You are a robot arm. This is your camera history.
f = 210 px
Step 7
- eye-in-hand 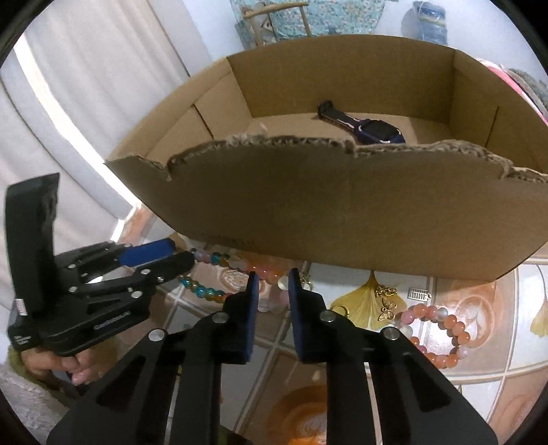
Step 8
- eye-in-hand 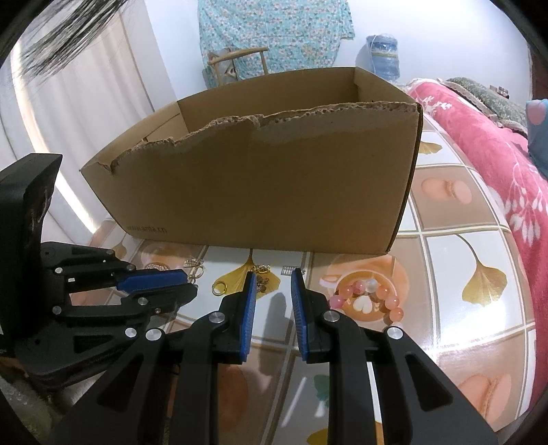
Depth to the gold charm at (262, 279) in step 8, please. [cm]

approximately 15.6 cm

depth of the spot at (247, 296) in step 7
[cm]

approximately 9.5 cm

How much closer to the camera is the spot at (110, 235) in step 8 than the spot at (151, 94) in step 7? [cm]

77.2 cm

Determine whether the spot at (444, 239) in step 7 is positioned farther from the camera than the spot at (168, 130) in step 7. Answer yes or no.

no

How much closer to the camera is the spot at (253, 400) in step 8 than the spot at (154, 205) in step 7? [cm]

5.1 cm

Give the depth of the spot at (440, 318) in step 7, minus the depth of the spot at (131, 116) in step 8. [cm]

-104.3 cm

